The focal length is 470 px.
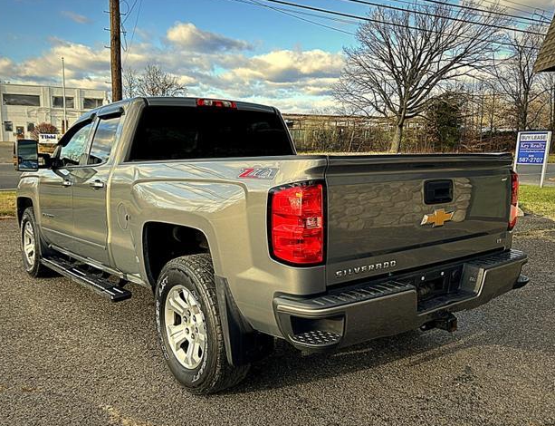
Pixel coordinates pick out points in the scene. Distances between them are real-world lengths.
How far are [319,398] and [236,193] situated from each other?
1.41 metres

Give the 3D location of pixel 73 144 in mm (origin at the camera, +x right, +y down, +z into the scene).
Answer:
(-2144, -720, 4984)

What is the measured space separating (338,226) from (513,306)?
10.3ft

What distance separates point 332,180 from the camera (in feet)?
8.05

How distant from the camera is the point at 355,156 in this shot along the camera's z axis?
2543mm

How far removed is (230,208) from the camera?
8.81 ft

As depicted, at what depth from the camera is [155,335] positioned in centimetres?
399

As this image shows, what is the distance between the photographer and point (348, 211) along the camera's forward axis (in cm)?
253

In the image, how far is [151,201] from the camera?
3.34m

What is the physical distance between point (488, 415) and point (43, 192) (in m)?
4.74

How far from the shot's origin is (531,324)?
426 cm

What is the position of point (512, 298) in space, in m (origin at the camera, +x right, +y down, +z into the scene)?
(2.47, 0.90, 4.97)

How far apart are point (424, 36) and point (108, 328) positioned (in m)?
38.0

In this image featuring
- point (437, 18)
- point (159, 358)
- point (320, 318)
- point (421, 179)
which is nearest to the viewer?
point (320, 318)

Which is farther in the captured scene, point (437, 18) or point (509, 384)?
point (437, 18)

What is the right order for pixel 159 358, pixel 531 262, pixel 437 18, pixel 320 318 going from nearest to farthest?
1. pixel 320 318
2. pixel 159 358
3. pixel 531 262
4. pixel 437 18

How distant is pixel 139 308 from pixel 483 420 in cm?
318

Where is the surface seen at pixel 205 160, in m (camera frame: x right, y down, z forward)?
(-0.46, -0.33, 3.03)

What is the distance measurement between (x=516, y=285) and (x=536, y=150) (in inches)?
548

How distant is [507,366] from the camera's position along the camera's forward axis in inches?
136

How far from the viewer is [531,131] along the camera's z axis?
15.7 meters

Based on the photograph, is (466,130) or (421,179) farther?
(466,130)
